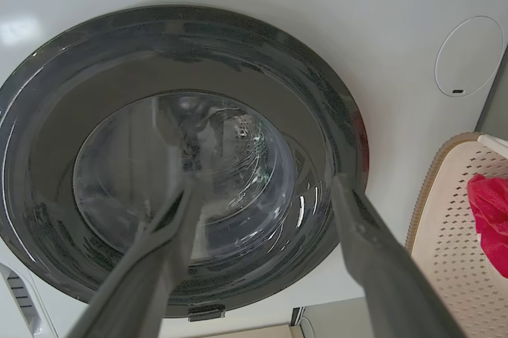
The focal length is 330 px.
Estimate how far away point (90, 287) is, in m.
0.462
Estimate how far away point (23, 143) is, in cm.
35.0
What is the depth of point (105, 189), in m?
0.443
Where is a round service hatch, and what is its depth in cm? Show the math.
Position in the image: (469, 56)
Edge pixels: (453, 97), (486, 16)
Size in pixels = sqrt((486 - 453)^2 + (97 - 16)^2) = 87 px
Physical size ≈ 10.9 cm
Depth = focal length * physical size / size in pixels = 330 * 10.9 / 87 = 41.3 cm
